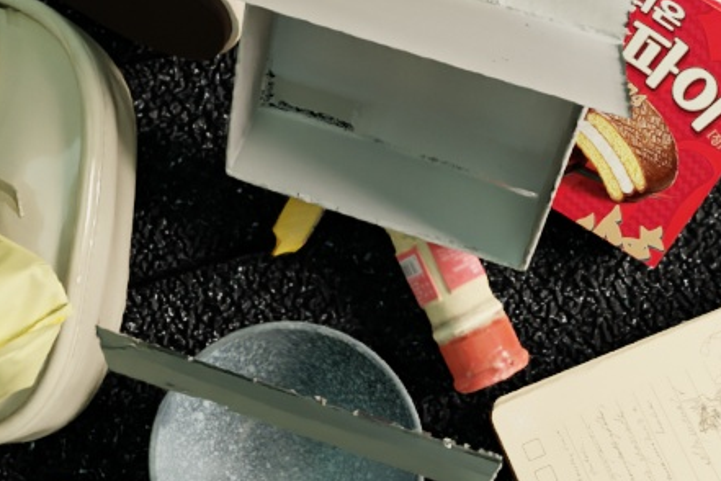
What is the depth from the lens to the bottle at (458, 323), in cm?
78.2
